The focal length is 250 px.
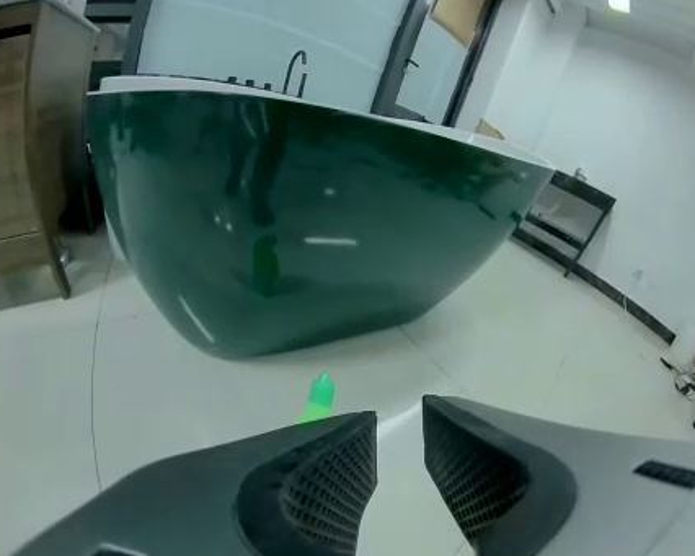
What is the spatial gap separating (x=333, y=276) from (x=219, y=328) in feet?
0.771

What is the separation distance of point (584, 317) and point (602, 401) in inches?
32.59

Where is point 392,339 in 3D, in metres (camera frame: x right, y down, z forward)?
(0.125, 0.179, 0.688)

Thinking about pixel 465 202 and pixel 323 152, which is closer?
pixel 323 152

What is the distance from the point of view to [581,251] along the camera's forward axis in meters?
1.545

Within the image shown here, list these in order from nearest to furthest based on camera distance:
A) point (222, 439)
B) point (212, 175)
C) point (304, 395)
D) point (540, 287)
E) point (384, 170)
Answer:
point (212, 175) → point (384, 170) → point (222, 439) → point (304, 395) → point (540, 287)

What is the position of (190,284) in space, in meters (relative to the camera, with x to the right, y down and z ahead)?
(-0.242, 0.009, 0.361)

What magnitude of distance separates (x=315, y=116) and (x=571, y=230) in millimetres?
2728

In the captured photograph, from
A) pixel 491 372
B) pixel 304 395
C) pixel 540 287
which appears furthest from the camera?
pixel 540 287

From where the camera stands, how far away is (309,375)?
53.6cm

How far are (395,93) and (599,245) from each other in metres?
2.344

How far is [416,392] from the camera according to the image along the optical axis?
1.794 ft

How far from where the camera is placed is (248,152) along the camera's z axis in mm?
248

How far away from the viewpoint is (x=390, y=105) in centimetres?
162.7

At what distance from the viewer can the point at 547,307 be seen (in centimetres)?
111.8

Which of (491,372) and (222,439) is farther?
(491,372)

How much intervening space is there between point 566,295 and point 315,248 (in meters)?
1.875

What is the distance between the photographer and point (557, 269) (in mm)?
1826

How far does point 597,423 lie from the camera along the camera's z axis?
0.487 meters

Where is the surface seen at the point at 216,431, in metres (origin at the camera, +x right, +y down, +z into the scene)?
(-0.246, 0.270, 0.391)

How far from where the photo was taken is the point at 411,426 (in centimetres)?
47.0

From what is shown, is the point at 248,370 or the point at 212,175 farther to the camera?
the point at 248,370

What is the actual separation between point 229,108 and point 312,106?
8.3cm
